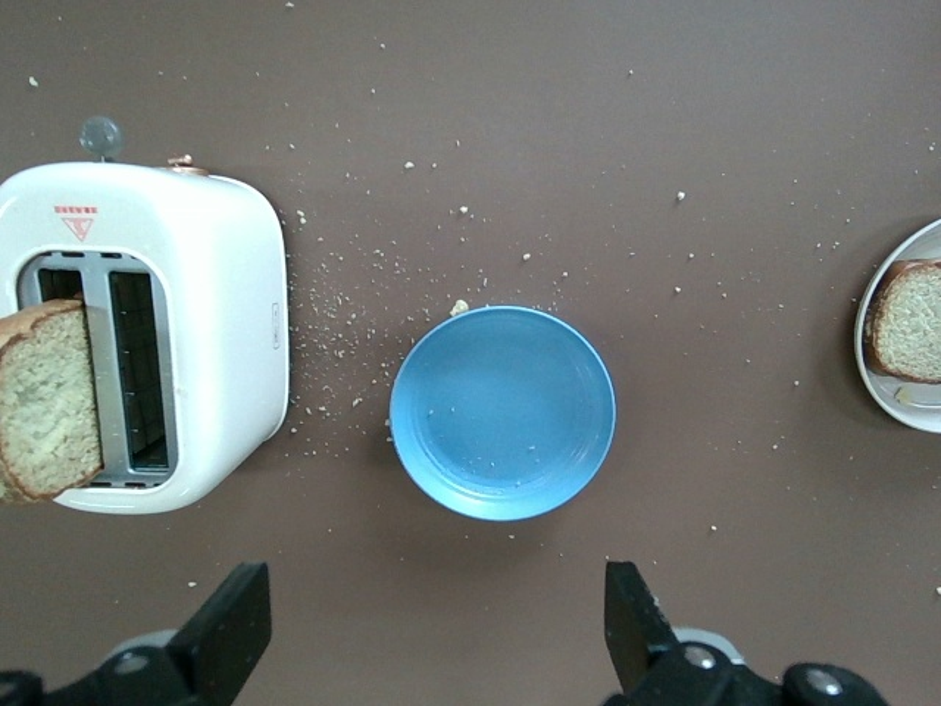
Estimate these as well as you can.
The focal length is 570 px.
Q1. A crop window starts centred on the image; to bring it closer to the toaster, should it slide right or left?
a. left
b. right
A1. a

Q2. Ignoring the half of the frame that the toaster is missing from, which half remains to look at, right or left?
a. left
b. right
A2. a

